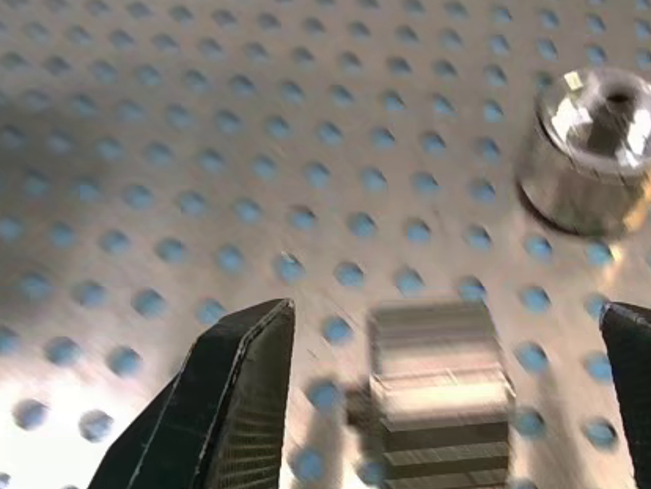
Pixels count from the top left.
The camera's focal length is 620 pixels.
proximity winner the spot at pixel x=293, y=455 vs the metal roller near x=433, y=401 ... the metal roller near x=433, y=401
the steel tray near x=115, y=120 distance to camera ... 0.183 metres
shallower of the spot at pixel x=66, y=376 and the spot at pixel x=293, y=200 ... the spot at pixel x=66, y=376
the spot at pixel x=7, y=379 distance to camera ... 0.142 metres
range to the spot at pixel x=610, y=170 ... 0.138 metres
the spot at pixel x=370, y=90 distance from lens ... 0.183 metres
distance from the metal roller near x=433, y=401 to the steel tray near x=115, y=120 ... 0.129 metres
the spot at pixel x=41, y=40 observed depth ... 0.204 metres
